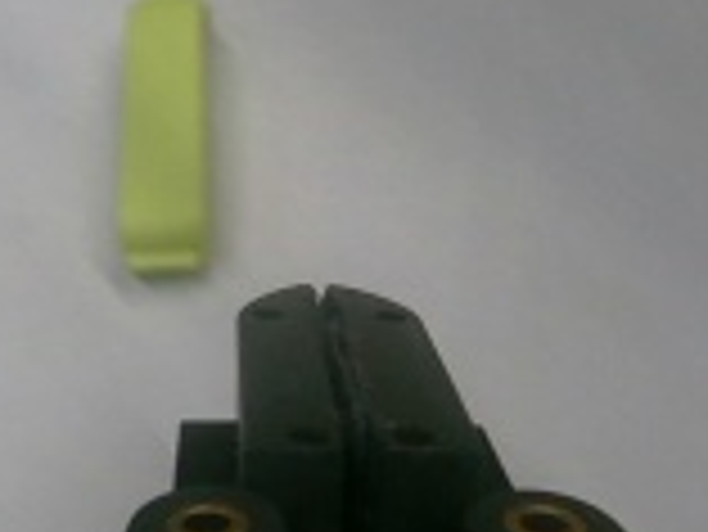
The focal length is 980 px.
What's the camera's distance to the clip at (x=169, y=133) (cm)? Round it. Reply in plain English.
Depth: 16 centimeters.
What's the camera's distance to point (x=209, y=250) (cm)? Round it. Reply in plain English.
Depth: 16 centimeters.
What's the camera's distance to point (x=65, y=119) (cm)? Round it. Reply in plain English.
Depth: 17 centimeters.
What's the camera's distance to point (x=42, y=83) (cm)? Round it. Reply in plain English.
Depth: 18 centimeters.
What's the camera's distance to point (x=507, y=101) (cm)? Round it. Reply in plain English.
Depth: 18 centimeters.
What's the camera's distance to point (x=453, y=326) (cm)? Round it. Reply in plain English.
Depth: 15 centimeters.
